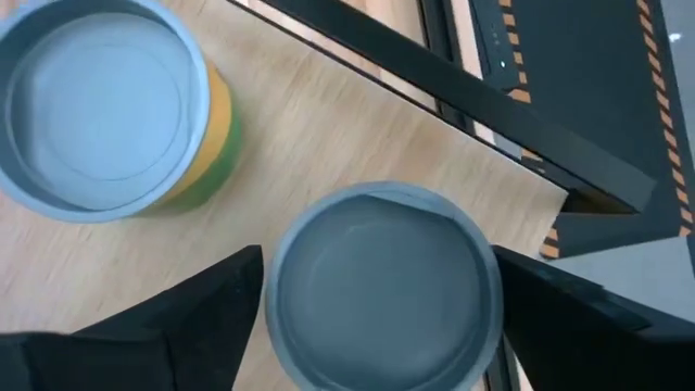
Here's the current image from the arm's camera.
Tell me the sideways distance I'd have to cover to line up with the shelf board near column 327, row 120. Answer in millimeters.
Left: 18 mm
In gripper coordinates, how is the grey-topped can near column 382, row 285 offset from the fingertips (millimeters)?
Right: 0 mm, down: 4 mm, back: 9 mm
Relative to the gripper, how far over to the left or right is the yellow-and-green can near column 97, row 103 (millimeters)?
Left: 84 mm
What advance is still needed to bring the fingertips level with the yellow-and-green can near column 97, row 103 (millimeters)?
11 mm
Report the distance the shelf board near column 327, row 120 lies ahead of the fingertips along the gripper's heading. Answer in millimeters.
42 mm
